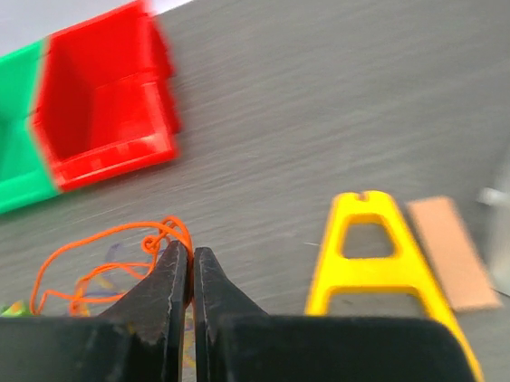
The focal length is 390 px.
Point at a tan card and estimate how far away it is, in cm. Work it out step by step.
Location: (450, 249)
Edge pixels: (425, 198), (478, 309)
Span in pixels = sqrt((478 - 425)^2 + (309 - 198)^2) = 123 px
Actual span: about 7.6 cm
Depth = focal length * actual span / span in pixels = 390 * 7.6 / 123 = 24.1 cm
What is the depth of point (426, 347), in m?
0.033
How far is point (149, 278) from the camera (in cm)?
10.7
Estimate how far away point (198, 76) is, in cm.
43.0
